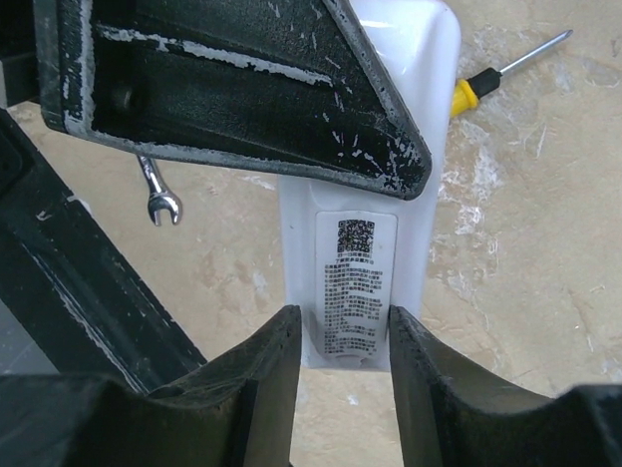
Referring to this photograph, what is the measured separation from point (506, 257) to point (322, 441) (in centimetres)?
18.8

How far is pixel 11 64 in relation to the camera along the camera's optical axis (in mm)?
84

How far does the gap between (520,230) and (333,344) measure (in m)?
0.180

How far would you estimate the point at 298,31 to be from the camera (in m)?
0.093

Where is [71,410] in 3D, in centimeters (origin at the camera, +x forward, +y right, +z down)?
(3.4, -1.8, 1.3)

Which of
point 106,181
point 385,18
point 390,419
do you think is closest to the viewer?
point 385,18

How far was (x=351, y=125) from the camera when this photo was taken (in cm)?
10.3

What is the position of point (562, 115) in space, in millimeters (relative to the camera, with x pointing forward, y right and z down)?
(255, 156, -73)

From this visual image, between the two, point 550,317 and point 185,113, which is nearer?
point 185,113

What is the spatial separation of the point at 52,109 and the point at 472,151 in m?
0.239

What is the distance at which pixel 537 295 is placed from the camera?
10.68 inches

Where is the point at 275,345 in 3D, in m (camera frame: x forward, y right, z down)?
(0.102, -0.008, 0.026)

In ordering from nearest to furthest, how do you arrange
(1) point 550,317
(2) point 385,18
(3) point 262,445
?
(3) point 262,445, (2) point 385,18, (1) point 550,317

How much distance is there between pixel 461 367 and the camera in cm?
8.6

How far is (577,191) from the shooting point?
10.16 inches

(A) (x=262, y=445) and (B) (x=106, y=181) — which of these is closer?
(A) (x=262, y=445)

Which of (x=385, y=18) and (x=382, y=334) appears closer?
(x=385, y=18)

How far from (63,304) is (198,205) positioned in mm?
141

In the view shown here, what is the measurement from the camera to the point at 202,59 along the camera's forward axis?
91mm

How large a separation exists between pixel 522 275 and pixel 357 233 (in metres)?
0.193

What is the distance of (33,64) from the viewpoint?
0.287 feet

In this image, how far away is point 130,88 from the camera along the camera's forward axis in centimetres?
9.7

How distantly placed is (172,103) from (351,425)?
277mm
